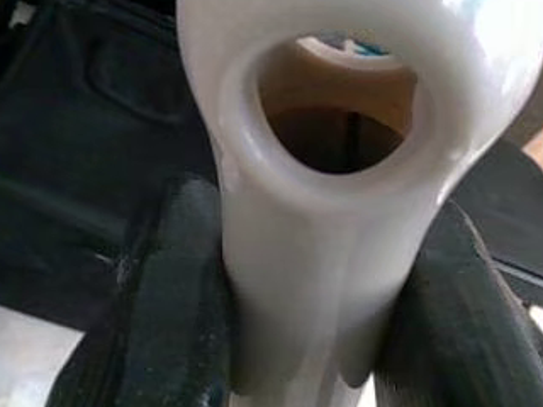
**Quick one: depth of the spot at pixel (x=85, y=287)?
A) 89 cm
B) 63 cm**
A) 89 cm

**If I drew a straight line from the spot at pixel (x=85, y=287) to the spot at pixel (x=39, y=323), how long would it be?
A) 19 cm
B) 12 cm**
B) 12 cm

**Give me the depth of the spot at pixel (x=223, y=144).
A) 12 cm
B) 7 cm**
B) 7 cm

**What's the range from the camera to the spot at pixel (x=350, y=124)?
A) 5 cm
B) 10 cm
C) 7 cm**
C) 7 cm

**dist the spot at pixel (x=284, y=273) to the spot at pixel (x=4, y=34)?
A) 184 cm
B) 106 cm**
B) 106 cm

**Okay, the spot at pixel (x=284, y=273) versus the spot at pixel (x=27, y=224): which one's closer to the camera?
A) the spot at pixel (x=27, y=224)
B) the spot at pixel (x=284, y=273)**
B) the spot at pixel (x=284, y=273)

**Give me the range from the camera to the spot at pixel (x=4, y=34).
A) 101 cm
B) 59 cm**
A) 101 cm

